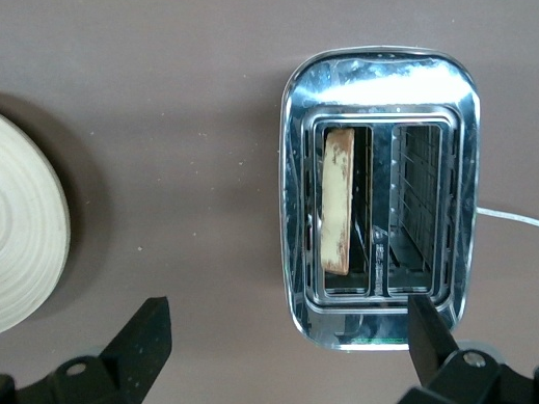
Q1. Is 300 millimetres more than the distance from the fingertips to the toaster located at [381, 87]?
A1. Yes.

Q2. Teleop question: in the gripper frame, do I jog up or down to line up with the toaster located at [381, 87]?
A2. Up.

